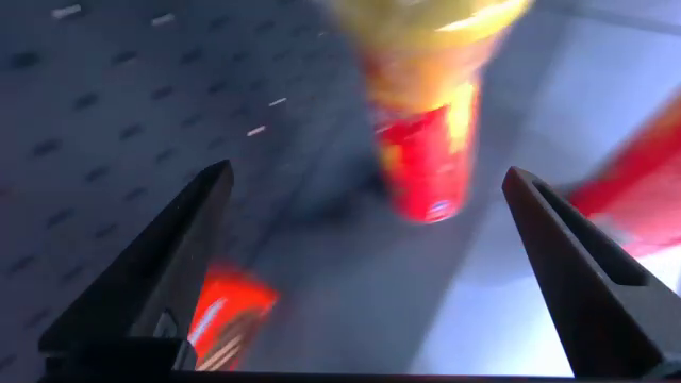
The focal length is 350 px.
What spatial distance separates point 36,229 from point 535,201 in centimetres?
19.8

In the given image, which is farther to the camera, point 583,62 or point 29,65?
point 583,62

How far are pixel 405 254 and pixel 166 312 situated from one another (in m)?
0.223

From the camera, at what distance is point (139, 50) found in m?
0.158

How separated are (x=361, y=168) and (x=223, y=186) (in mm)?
212

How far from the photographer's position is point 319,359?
0.262 meters

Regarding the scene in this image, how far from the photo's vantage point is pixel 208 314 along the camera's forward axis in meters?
0.206

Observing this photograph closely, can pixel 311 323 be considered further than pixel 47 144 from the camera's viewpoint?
Yes

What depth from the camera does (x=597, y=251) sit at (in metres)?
0.084

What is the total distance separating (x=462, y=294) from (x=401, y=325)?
5.1cm

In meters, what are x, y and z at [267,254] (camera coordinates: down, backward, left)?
(0.052, -0.303, 0.063)

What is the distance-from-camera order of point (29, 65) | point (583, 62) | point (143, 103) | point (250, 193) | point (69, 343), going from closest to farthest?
point (69, 343) → point (29, 65) → point (143, 103) → point (250, 193) → point (583, 62)

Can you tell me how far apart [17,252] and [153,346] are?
0.138 metres

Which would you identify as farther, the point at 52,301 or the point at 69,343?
the point at 52,301

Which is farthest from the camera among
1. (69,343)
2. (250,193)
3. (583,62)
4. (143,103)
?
(583,62)

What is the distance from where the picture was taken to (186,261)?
88 mm

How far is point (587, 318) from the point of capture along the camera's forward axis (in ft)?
0.263

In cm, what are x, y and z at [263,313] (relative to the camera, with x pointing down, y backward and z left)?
(9.4, -27.6, 6.1)

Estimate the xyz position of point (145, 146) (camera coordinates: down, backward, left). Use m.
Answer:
(-0.025, -0.179, 0.101)

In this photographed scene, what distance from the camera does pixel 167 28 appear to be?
165 millimetres

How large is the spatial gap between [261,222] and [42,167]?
16.6 centimetres

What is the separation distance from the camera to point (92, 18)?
0.137 metres

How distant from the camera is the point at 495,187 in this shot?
0.287 metres
